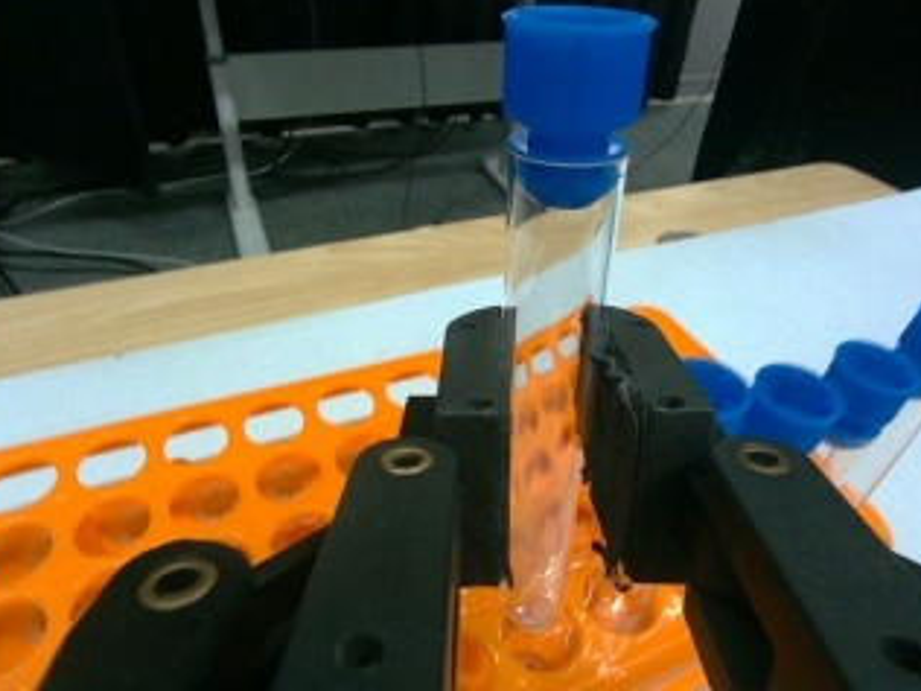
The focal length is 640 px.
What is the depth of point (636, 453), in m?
0.075
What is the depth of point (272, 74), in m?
1.470
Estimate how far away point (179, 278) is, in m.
0.365
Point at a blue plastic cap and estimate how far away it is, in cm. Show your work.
Location: (875, 377)
Edges: (874, 345), (874, 438)
Span in pixels = 438 - 345 = 93 px
Actual span ~ 1.9 cm
Distance from the camera = focal length * actual span / span in pixels = 640 * 1.9 / 93 = 13.1 cm
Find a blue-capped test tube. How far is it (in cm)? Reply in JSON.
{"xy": [575, 45], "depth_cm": 5.7}
